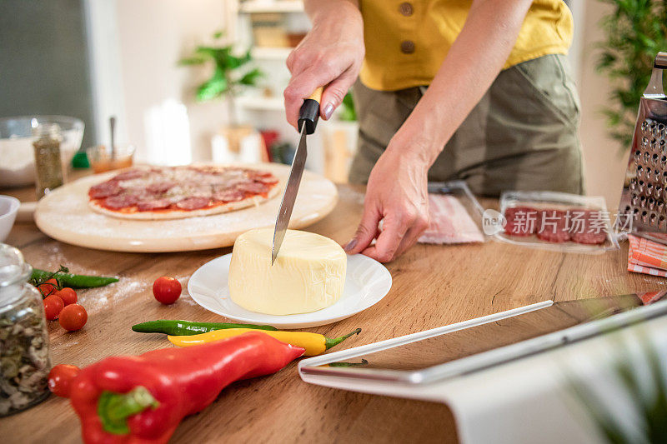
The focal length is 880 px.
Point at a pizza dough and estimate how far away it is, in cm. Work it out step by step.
Location: (180, 192)
Opposite edges: (88, 197), (278, 187)
Size in the image = √((278 - 88)² + (197 - 187)²) = 190 px
True size ≈ 26.2 cm
Depth = focal length × true size / size in the image = 880 × 26.2 / 190 = 121.3 cm
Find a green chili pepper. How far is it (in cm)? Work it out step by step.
Location: (190, 327)
Opposite edges: (132, 327), (275, 327)
Size in the image = 275 - 132 = 143 px
True size ≈ 13.2 cm
Depth = focal length × true size / size in the image = 880 × 13.2 / 143 = 81.2 cm
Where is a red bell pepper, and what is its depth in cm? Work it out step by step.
Location: (168, 385)
Opposite edges: (79, 415), (301, 348)
Size in the image = √((301 - 79)² + (415 - 348)²) = 232 px
True size ≈ 17.2 cm
Depth = focal length × true size / size in the image = 880 × 17.2 / 232 = 65.2 cm
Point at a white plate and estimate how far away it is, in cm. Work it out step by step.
Location: (348, 305)
Opposite edges: (191, 295), (388, 291)
Size in the image = √((388 - 191)² + (295 - 291)²) = 197 px
True size ≈ 19.6 cm
Depth = focal length × true size / size in the image = 880 × 19.6 / 197 = 87.6 cm
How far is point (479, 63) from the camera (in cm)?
103.5
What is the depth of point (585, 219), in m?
1.071
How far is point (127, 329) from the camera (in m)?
0.847
